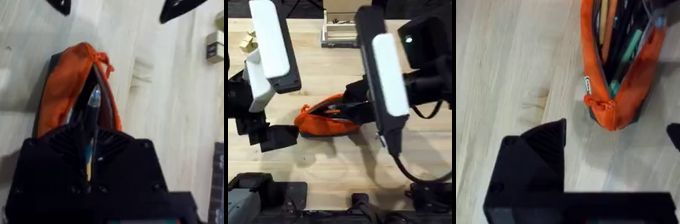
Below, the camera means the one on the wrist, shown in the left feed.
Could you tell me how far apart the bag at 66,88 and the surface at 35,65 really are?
9.9 centimetres.
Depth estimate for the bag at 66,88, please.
28.8 centimetres.
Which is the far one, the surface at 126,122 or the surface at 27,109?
The surface at 126,122.
